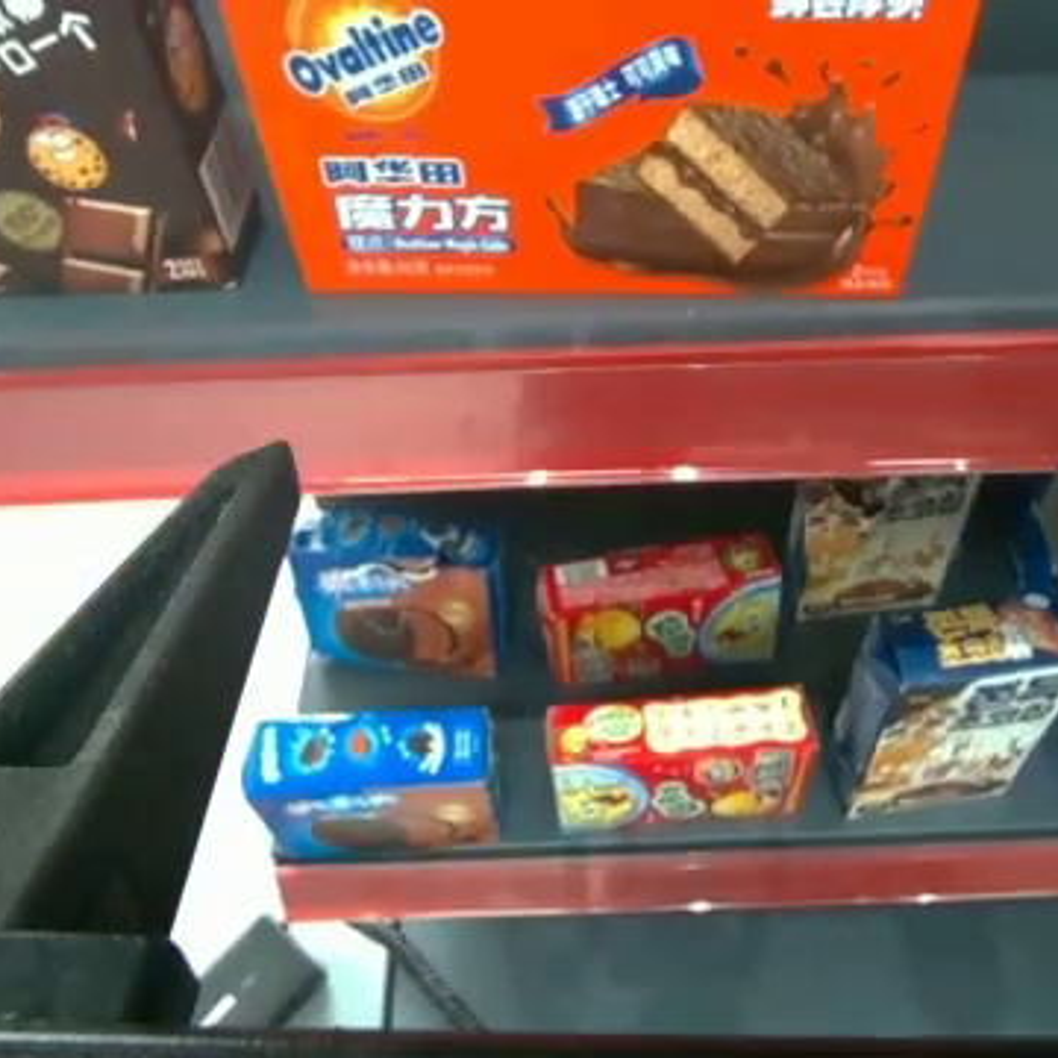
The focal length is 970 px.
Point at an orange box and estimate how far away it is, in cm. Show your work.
Pixel: (598, 145)
Opposite edges: (265, 148), (938, 148)
Size in pixels = 938 - 265 = 673 px
Physical size ≈ 16.6 cm
Distance from the camera = focal length × physical size / size in pixels = 970 × 16.6 / 673 = 23.9 cm
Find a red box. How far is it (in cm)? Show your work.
Pixel: (668, 606)
Opposite edges: (543, 624), (779, 594)
Size in pixels = √((779 - 543)² + (624 - 594)²) = 238 px
Physical size ≈ 14.4 cm
Distance from the camera = focal length × physical size / size in pixels = 970 × 14.4 / 238 = 58.7 cm
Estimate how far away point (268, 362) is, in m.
0.26
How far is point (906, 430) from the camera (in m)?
0.27
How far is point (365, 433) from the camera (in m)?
0.27
